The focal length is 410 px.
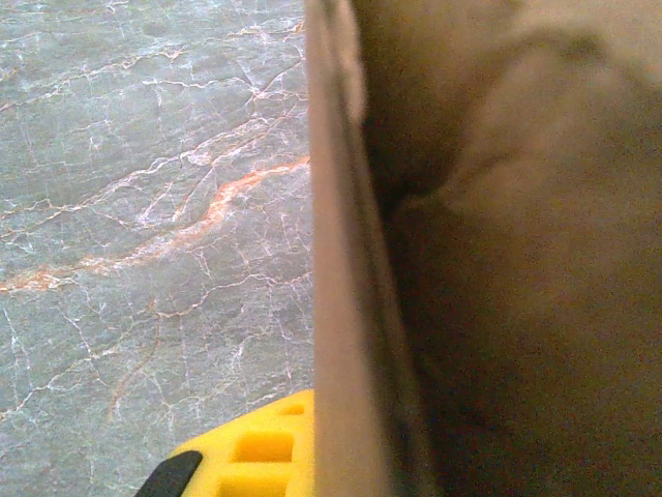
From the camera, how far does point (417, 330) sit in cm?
15.5

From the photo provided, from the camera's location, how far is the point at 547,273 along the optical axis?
167 mm

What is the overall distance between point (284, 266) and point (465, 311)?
0.242ft

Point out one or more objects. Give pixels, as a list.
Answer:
- paper box [347, 311]

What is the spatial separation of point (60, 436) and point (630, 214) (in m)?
0.242

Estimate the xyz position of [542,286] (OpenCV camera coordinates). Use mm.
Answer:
(88, 15, 165)

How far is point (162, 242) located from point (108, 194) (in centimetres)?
3.6

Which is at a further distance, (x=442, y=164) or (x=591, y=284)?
(x=442, y=164)

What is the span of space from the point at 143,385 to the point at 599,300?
0.178 metres

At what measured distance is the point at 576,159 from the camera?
0.190m

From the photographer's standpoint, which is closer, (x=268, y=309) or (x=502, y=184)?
(x=268, y=309)

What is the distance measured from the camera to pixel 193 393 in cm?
14.3

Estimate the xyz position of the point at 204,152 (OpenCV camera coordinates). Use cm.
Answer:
(-5.6, -4.5, 18.7)

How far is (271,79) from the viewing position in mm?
208

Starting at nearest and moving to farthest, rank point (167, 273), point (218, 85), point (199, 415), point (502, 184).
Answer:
point (199, 415)
point (167, 273)
point (502, 184)
point (218, 85)

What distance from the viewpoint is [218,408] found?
0.464ft

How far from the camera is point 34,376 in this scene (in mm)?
143

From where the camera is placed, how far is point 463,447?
14.0cm
